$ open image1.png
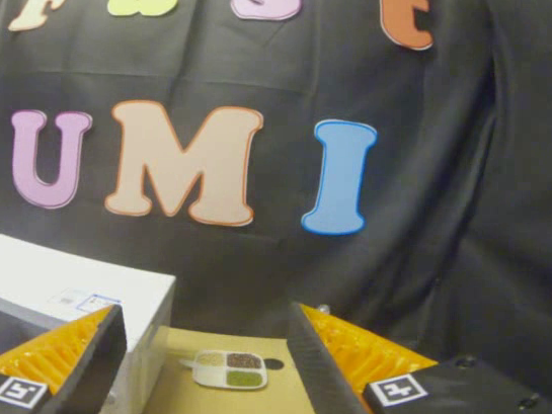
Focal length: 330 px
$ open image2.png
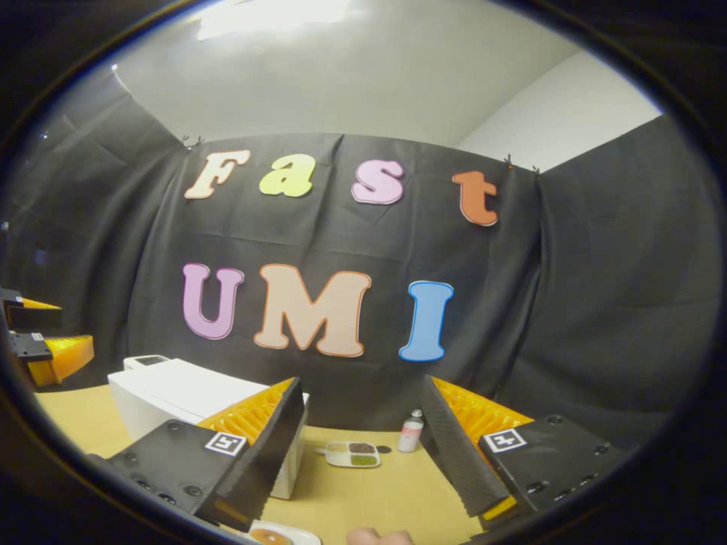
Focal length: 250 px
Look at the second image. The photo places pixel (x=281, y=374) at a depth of 734 mm.
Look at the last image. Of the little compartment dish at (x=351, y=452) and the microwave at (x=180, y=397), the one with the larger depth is the little compartment dish.
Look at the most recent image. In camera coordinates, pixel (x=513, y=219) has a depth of 848 mm.
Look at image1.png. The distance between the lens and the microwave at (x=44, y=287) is 387 mm.
